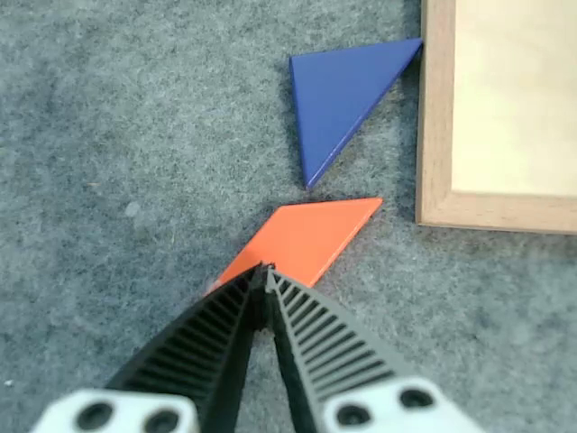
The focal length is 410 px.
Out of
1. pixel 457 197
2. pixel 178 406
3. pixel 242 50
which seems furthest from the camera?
pixel 242 50

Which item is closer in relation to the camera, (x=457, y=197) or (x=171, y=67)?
(x=457, y=197)

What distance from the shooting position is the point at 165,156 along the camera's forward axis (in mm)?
151

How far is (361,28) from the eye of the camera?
0.151m

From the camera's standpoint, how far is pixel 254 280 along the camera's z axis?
119mm

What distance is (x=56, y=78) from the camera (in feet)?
0.527

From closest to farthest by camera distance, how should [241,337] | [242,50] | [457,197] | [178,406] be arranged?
[178,406]
[241,337]
[457,197]
[242,50]

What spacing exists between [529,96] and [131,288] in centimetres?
15.2

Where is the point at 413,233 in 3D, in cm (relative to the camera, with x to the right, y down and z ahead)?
(4.2, 0.5, 13.7)

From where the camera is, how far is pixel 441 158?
132 millimetres

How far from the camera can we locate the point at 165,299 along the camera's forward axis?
0.466ft

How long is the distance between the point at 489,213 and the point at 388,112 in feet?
0.158

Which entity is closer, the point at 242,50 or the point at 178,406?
the point at 178,406

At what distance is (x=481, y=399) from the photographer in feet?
0.414

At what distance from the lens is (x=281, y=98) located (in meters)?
0.150

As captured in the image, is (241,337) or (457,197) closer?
(241,337)

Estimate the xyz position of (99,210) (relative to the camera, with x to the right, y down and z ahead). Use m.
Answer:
(-0.069, -0.002, 0.150)

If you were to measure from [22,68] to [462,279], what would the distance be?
7.25 inches

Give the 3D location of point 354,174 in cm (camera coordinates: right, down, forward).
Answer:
(2.3, -1.5, 14.3)

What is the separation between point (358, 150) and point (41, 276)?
0.123 metres

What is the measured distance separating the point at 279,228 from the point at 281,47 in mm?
70

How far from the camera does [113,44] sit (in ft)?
0.527

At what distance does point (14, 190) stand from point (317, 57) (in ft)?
0.404
